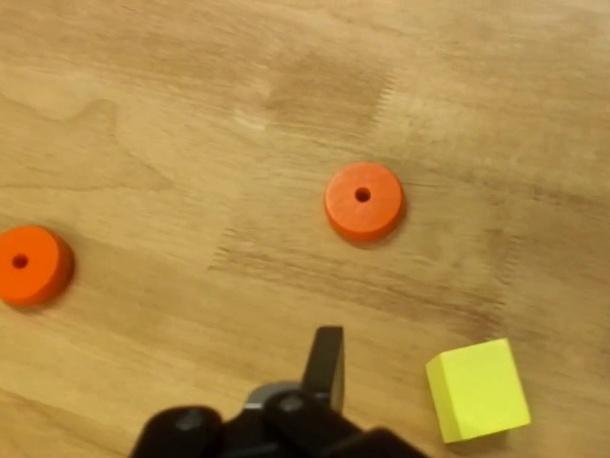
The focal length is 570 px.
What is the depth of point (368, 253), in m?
0.263
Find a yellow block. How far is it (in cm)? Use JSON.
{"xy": [480, 401], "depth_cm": 21.6}
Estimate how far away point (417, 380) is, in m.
0.248
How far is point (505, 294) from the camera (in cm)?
25.6
